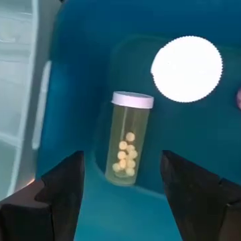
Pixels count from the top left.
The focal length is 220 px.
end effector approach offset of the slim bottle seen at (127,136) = 0.037m
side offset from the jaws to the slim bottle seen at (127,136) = right by 0.007m
